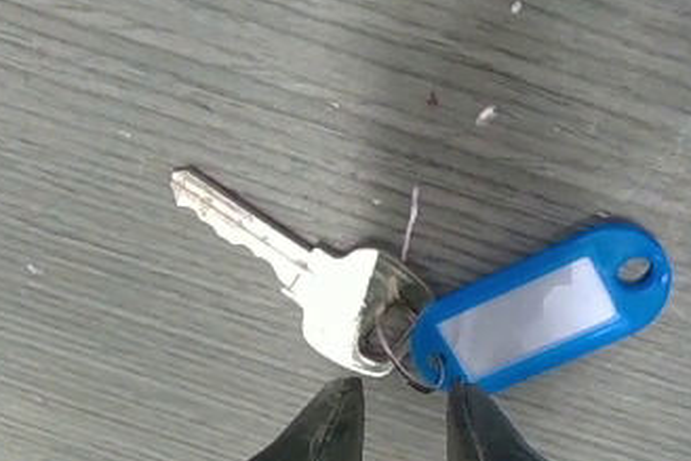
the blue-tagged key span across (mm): 21
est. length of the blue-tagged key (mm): 49
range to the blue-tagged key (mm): 143
